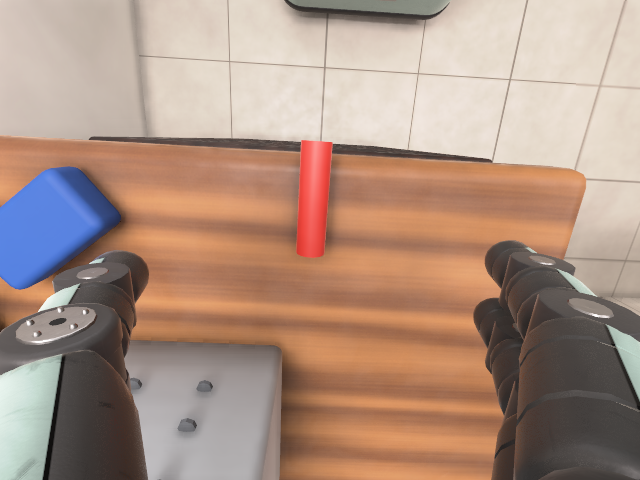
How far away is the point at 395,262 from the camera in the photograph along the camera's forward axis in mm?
281

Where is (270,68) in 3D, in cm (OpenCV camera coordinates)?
(-15.7, -54.3, 99.0)

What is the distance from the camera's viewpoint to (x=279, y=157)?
0.844 ft

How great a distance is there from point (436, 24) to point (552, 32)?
14.35 inches

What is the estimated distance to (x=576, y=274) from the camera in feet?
4.014

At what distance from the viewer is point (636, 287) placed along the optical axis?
124.4 centimetres

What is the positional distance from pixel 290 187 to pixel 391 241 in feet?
0.326

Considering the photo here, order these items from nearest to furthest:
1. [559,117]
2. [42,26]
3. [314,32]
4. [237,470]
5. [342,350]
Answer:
1. [237,470]
2. [342,350]
3. [42,26]
4. [314,32]
5. [559,117]

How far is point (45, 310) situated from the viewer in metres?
0.089

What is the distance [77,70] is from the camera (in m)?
0.728

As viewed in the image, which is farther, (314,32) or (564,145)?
(564,145)

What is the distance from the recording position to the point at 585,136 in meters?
1.065

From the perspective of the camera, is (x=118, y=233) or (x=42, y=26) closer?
(x=118, y=233)

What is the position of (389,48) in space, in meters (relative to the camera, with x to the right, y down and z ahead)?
(0.217, -0.599, 0.977)

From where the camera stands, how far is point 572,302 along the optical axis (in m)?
0.085

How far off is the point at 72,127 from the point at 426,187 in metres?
0.834

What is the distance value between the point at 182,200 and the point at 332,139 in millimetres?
868

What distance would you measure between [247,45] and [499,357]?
3.637ft

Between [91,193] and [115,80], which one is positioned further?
[115,80]

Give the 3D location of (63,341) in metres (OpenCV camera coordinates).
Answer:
(-0.063, 0.025, 0.077)

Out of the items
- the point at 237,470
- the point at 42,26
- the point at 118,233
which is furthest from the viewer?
the point at 42,26

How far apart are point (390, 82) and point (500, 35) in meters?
0.359

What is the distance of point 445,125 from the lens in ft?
3.440
